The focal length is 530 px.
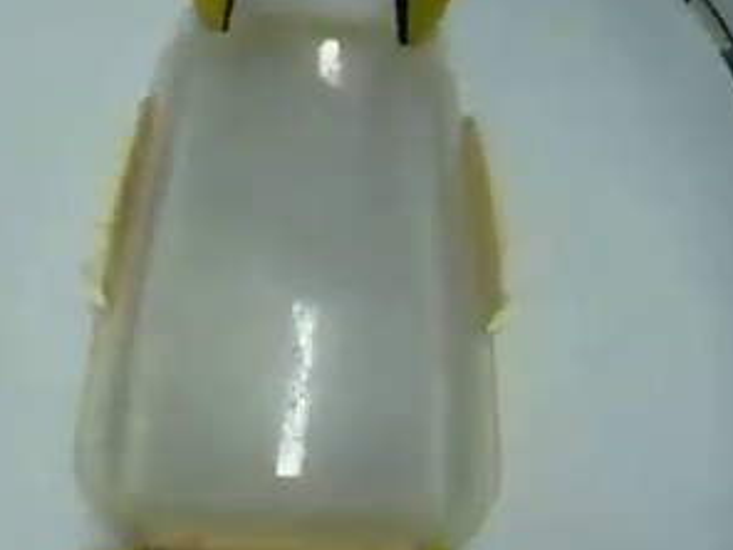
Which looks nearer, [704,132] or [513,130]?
[513,130]

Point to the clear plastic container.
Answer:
(293, 320)

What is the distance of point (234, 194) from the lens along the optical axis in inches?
6.26

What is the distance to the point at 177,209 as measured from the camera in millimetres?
153

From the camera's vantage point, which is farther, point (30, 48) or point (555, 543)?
point (30, 48)

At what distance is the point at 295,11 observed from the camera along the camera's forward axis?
20.8 cm

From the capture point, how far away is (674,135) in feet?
0.703

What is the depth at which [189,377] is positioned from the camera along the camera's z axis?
0.431ft

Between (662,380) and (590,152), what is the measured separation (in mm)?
93

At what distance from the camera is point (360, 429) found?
0.131 metres

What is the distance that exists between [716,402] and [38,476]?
0.223 metres

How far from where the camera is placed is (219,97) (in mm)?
177

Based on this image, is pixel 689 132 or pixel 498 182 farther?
pixel 689 132

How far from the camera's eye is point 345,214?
0.161m

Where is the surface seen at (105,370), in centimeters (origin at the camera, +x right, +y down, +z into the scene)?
(-7.1, 2.6, 12.9)

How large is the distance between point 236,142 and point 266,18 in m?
0.074

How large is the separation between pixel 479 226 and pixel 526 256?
19 millimetres

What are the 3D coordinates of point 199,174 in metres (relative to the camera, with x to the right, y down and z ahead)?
(-0.053, -0.033, 0.161)
